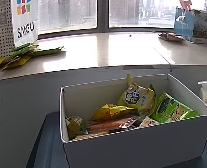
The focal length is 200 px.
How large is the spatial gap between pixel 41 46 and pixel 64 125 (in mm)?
592

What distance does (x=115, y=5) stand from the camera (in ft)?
3.365

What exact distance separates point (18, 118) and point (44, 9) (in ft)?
2.177

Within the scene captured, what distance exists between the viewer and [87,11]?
3.390 feet

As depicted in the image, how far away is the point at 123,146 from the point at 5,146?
0.536m

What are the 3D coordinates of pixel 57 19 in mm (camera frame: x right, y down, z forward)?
(-268, -362, 1042)

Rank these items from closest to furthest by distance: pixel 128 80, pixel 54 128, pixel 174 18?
pixel 128 80 < pixel 54 128 < pixel 174 18

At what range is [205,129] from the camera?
0.343 m

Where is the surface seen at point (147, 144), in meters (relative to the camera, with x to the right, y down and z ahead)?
(0.075, 0.106, 0.325)

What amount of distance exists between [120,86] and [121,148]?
208 millimetres

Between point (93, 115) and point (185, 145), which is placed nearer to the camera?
point (185, 145)

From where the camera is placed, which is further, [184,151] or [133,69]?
[133,69]

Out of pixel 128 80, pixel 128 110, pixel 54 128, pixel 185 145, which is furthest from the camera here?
pixel 54 128

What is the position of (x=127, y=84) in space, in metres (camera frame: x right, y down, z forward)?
(0.062, 0.002, 0.499)

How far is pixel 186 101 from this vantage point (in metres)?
0.434

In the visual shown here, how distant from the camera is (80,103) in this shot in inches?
19.40

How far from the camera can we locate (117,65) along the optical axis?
559mm

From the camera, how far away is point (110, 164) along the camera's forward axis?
1.073 ft

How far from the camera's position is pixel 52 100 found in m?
0.583

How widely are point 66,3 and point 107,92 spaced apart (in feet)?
2.390

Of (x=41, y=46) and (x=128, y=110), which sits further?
(x=41, y=46)

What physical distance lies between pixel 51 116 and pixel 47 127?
51 mm

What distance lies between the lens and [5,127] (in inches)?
24.06
